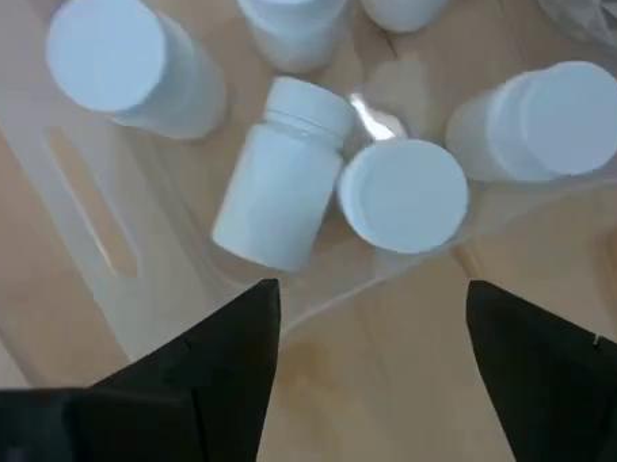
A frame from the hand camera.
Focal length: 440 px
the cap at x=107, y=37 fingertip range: 110 millimetres
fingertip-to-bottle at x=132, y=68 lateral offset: left: 71 millimetres
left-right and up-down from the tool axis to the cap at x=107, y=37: left: 78 millimetres and up: 63 millimetres
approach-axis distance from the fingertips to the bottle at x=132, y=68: 42 millimetres
